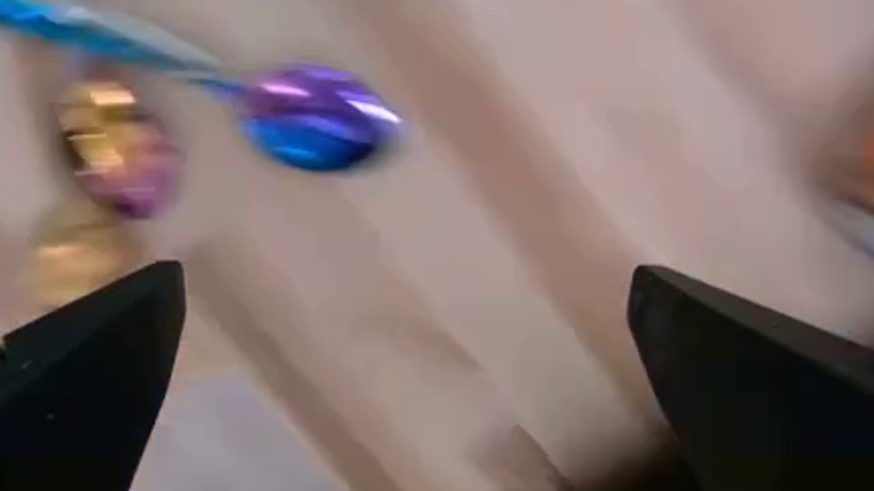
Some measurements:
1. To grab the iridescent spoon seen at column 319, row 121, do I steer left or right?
left
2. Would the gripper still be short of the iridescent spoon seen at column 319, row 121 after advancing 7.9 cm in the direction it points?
yes
